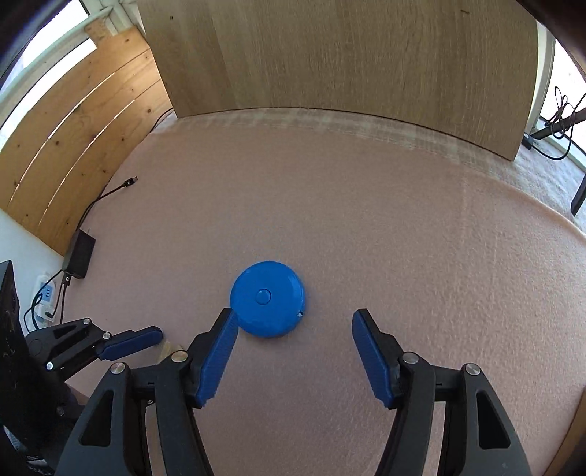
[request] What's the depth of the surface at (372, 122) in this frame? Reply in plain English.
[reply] Seen from the camera, the surface at (372, 122) lies at a depth of 20.7 cm.
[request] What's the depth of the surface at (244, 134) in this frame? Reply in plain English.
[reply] Seen from the camera, the surface at (244, 134) lies at a depth of 24.9 cm.
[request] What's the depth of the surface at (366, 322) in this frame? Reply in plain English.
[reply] Seen from the camera, the surface at (366, 322) lies at a depth of 9.7 cm.
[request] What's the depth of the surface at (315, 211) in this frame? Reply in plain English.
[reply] Seen from the camera, the surface at (315, 211) lies at a depth of 17.3 cm.
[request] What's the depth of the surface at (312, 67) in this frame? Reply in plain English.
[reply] Seen from the camera, the surface at (312, 67) lies at a depth of 19.1 cm.
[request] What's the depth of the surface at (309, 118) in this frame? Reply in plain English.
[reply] Seen from the camera, the surface at (309, 118) lies at a depth of 23.3 cm.
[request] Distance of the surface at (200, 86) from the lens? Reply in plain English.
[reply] The distance between the lens and the surface at (200, 86) is 26.8 cm.
